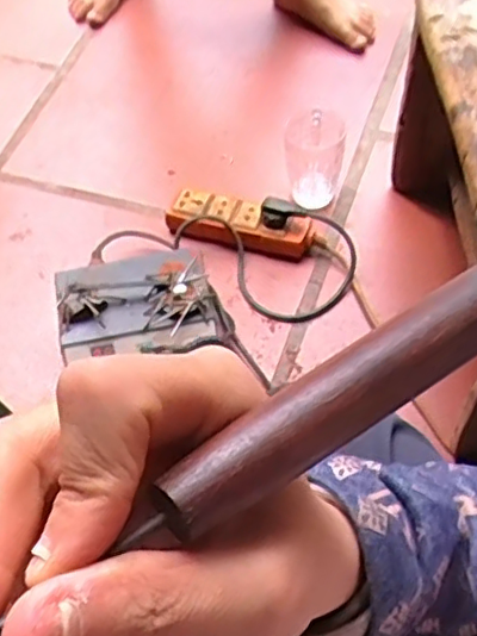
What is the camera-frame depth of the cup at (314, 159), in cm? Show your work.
Edges: (318, 107), (308, 209)
Actual span across the line of sight ≈ 13.5 cm
Apparent span = √((318 - 308)² + (209 - 107)²) = 102 px
Focal length ≈ 740 px
Distance from the camera = focal length · actual span / apparent span = 740 · 13.5 / 102 = 97.9 cm
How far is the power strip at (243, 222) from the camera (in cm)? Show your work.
Edges: (169, 208), (312, 241)
Actual span across the line of sight ≈ 19.0 cm
Apparent span = √((312 - 169)² + (241 - 208)²) = 147 px
Distance from the camera = focal length · actual span / apparent span = 740 · 19.0 / 147 = 95.6 cm
